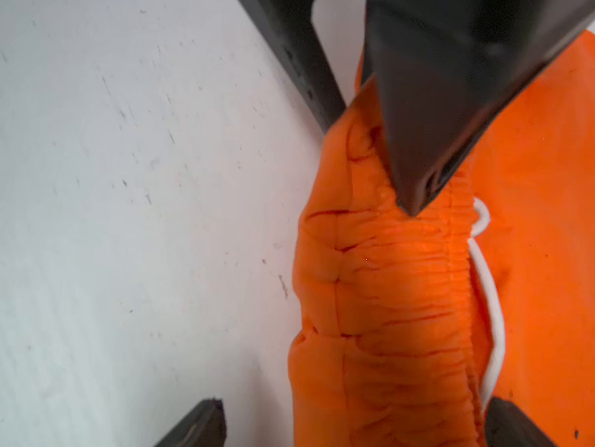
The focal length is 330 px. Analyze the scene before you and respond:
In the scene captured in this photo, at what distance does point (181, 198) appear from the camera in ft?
0.494

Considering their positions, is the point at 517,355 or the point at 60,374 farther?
the point at 517,355

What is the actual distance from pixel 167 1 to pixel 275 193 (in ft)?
0.327

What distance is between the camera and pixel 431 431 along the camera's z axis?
10.2 centimetres

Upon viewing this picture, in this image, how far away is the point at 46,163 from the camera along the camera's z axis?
0.464ft

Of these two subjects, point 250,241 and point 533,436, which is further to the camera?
point 250,241

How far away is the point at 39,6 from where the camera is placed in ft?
0.508

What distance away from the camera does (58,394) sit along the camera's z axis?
0.125 metres

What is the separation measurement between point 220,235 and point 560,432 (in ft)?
0.678

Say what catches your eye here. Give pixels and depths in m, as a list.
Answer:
- gathered waistband (407, 319): 0.105 m

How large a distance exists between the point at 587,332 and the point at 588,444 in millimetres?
59

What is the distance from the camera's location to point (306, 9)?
9.0 cm

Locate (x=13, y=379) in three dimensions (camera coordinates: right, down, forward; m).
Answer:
(-0.091, 0.048, 0.124)

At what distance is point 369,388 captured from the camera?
0.354 feet

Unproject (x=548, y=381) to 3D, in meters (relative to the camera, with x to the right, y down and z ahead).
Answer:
(0.145, 0.085, 0.169)

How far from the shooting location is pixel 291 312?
0.495ft

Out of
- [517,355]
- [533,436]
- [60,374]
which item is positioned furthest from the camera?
[517,355]

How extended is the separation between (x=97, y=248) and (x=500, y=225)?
0.664 feet
